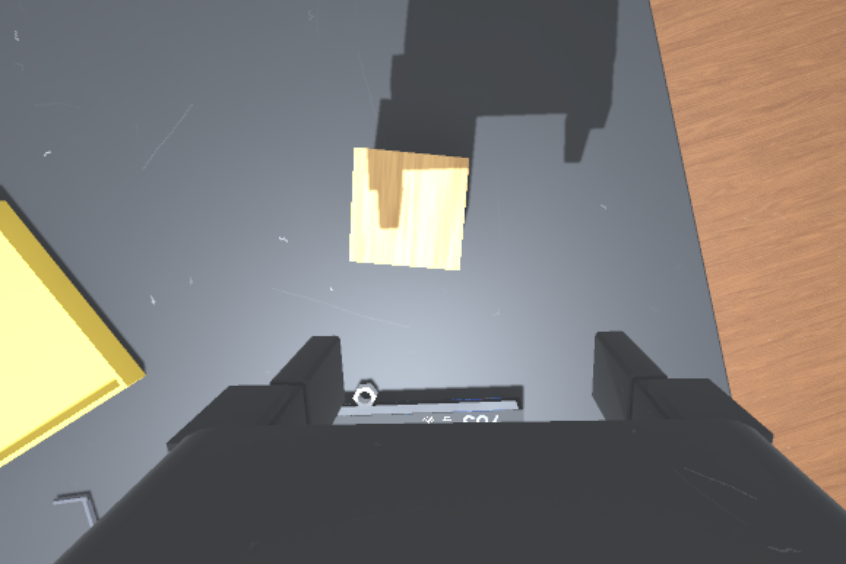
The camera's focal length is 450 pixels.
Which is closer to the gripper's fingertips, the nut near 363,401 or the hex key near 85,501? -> The nut
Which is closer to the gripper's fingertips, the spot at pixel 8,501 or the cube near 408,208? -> The cube near 408,208
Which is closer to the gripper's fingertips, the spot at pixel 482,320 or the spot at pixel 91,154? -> The spot at pixel 482,320
